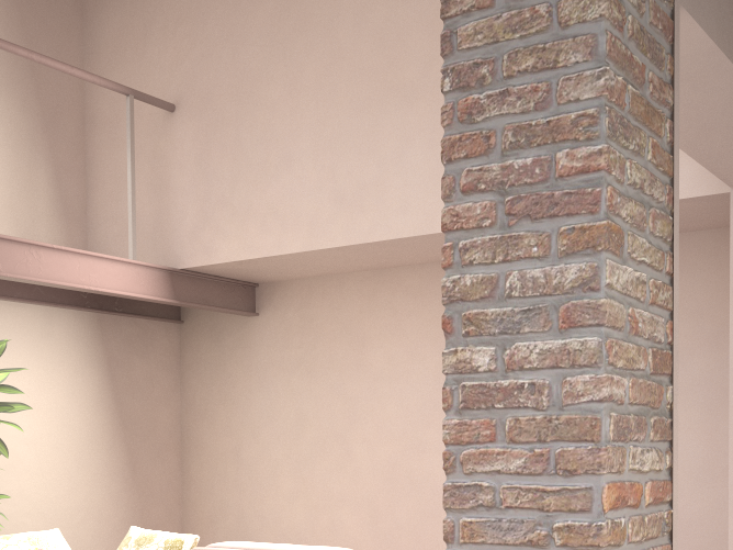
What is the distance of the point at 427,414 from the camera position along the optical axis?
579cm

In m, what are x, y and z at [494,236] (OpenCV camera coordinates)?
(0.28, -0.08, 2.22)

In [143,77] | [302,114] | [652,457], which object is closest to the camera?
[652,457]

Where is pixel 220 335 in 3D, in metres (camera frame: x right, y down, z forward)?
(-0.99, 0.42, 6.85)

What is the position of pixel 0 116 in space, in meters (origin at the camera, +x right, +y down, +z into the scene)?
(-2.13, -0.88, 6.31)

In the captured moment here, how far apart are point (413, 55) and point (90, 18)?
2.54 metres

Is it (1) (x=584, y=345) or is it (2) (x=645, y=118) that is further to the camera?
(2) (x=645, y=118)

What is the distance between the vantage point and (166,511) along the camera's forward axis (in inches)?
266

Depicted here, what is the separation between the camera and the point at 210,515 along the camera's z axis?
6.71 metres

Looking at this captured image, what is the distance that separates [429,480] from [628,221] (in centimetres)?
378

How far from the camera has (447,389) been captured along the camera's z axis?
224 centimetres

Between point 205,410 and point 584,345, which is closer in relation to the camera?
point 584,345

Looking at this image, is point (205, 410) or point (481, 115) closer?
point (481, 115)

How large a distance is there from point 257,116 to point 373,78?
2.63ft

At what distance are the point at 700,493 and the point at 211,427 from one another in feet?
11.1

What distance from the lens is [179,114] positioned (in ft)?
20.7

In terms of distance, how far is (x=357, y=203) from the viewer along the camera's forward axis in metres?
5.43

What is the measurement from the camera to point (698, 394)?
16.0 feet

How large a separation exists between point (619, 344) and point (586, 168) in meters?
0.37

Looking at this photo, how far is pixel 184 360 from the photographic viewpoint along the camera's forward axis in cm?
702

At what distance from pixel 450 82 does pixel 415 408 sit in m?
3.71

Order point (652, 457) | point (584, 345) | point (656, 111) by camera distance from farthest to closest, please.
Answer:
point (656, 111), point (652, 457), point (584, 345)

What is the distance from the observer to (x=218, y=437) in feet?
22.1
